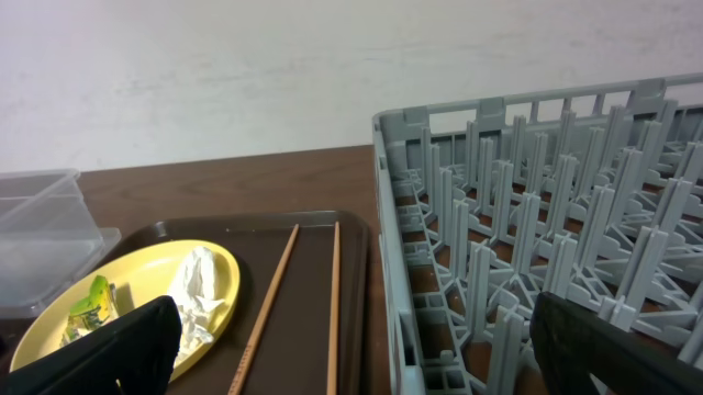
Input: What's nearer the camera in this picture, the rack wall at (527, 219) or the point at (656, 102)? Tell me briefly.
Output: That would be the rack wall at (527, 219).
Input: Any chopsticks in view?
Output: yes
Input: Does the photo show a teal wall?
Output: no
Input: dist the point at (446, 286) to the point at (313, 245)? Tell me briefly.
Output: I get 15.3 cm.
